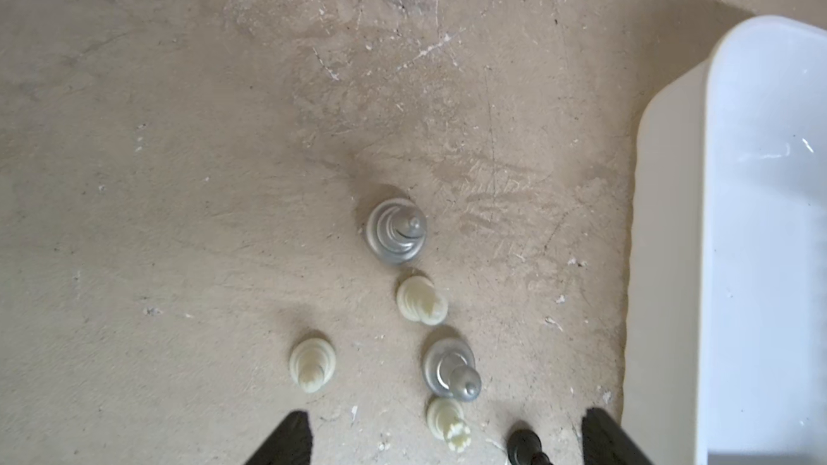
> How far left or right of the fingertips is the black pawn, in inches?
1.4 in to the right
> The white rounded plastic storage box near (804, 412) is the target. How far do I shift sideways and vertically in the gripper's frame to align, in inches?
8.3 in to the right, 5.4 in down
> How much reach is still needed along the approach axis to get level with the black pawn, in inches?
about 2.6 in
